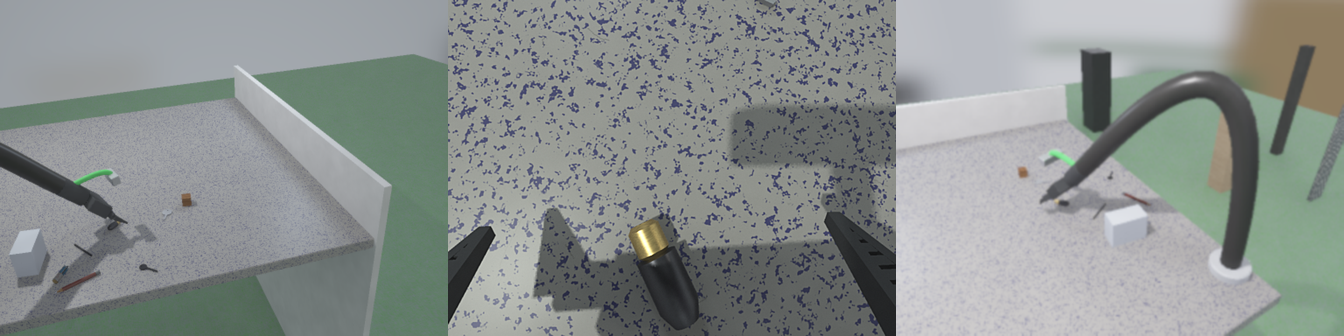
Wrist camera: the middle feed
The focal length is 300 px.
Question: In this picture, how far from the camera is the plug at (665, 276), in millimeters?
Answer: I'd say 112 mm.

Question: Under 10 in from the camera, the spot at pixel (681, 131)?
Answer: Yes

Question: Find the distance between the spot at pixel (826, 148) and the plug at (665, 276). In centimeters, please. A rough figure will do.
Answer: That's roughly 9 cm.

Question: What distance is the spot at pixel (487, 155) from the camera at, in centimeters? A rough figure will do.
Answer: Close to 13 cm.

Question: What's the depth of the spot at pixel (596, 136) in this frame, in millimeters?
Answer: It's 134 mm away.

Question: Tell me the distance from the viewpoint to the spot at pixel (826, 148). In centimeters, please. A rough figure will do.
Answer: Close to 14 cm.

